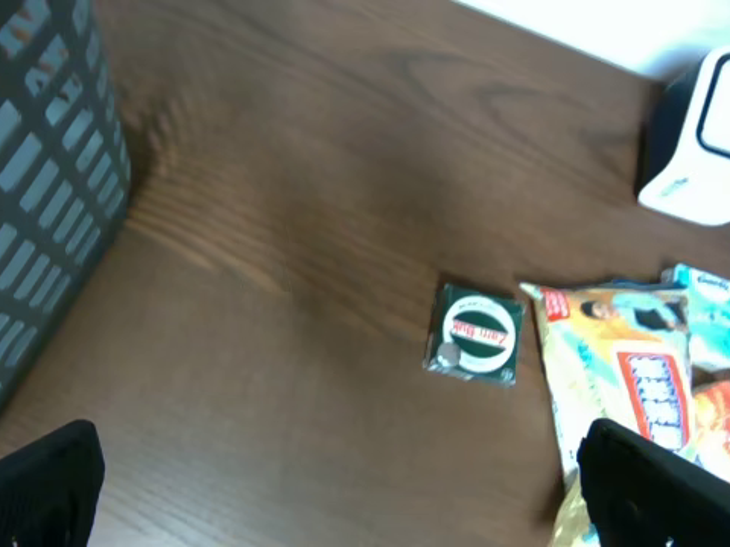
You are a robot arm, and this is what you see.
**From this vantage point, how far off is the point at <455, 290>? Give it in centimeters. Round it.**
Along the camera's viewing axis, the point at <455, 290> is 38 cm out.

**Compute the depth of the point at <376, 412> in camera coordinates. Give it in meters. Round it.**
Seen from the camera, the point at <376, 412> lies at a depth of 0.36 m.

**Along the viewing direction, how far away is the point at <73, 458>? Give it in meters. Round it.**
The range from the camera to the point at <73, 458> is 0.09 m.

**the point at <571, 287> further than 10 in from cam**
yes

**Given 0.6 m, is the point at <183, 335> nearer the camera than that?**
yes

